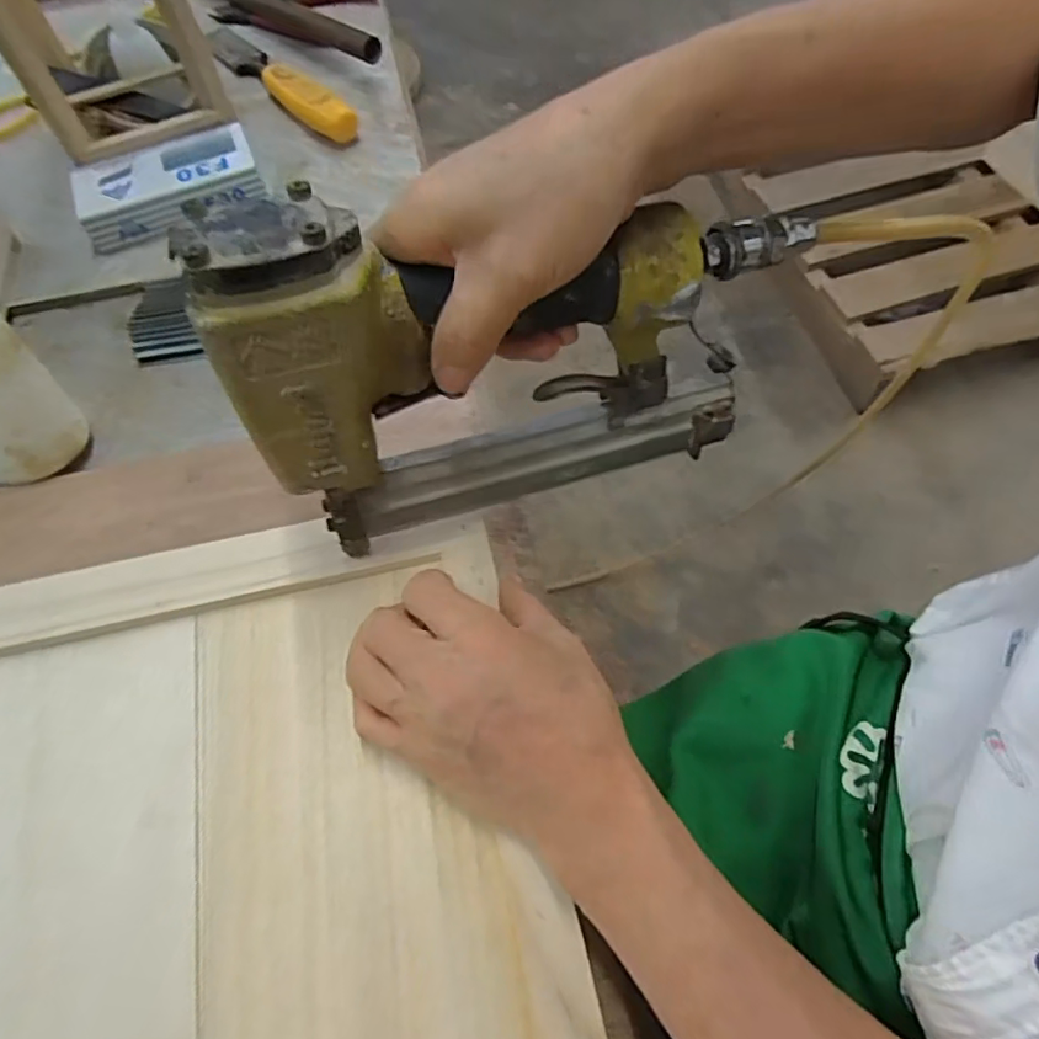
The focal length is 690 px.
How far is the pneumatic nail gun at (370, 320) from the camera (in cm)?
29.6
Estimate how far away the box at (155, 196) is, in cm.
50.3
